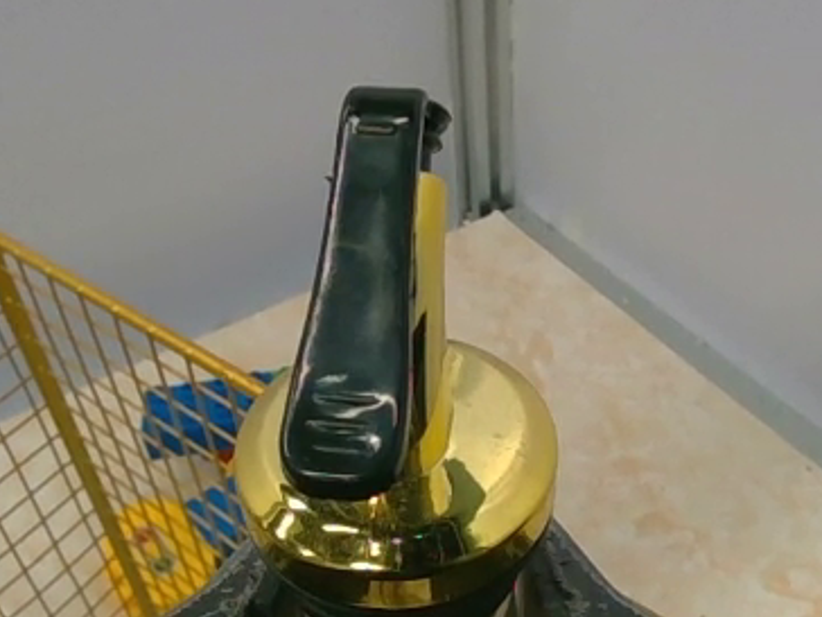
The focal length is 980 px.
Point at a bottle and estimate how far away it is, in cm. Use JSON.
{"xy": [394, 457], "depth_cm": 8.5}
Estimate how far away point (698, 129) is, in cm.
51.1
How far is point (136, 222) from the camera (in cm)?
58.0
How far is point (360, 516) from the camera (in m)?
0.10
